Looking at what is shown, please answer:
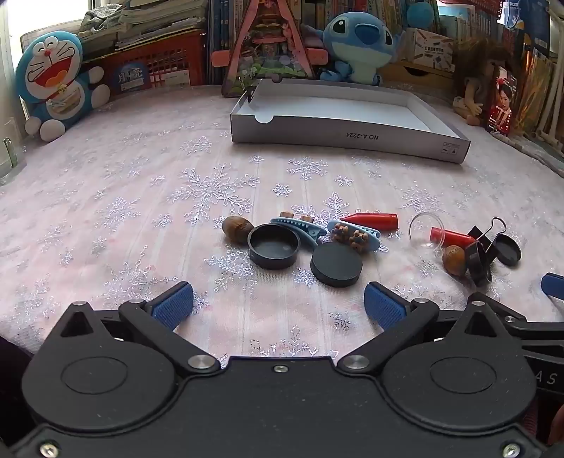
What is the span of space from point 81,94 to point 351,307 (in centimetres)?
64.7

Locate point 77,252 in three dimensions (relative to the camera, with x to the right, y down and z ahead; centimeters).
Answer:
(-16.7, 2.5, 16.9)

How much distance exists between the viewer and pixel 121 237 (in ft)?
0.598

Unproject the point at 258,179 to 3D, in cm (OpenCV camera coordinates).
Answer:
(-2.1, -4.0, 24.3)

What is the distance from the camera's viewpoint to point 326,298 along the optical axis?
0.150 m

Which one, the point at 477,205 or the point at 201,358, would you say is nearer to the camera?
the point at 201,358

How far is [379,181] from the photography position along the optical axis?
0.797ft

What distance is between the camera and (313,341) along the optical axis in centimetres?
13.0

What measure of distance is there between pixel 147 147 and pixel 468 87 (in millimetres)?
673

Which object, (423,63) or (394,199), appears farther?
(423,63)

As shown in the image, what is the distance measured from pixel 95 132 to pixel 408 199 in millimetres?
488

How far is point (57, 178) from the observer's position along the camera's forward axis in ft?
0.843

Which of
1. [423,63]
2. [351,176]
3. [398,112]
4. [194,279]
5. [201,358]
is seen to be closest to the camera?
[201,358]

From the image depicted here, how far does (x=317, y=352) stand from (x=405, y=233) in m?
0.119

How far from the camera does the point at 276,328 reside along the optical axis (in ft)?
0.446

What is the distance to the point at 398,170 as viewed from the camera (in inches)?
10.27

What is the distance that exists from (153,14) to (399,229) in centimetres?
61.4

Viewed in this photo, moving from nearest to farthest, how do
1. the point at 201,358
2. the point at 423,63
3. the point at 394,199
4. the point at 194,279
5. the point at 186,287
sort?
the point at 201,358, the point at 186,287, the point at 194,279, the point at 394,199, the point at 423,63

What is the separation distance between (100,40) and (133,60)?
10.7cm

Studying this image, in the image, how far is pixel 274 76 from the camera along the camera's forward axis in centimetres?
44.9

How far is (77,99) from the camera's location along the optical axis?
403 millimetres

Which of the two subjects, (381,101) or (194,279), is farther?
(381,101)

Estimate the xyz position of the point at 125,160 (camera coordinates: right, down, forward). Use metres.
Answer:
(-0.189, -0.075, 0.276)
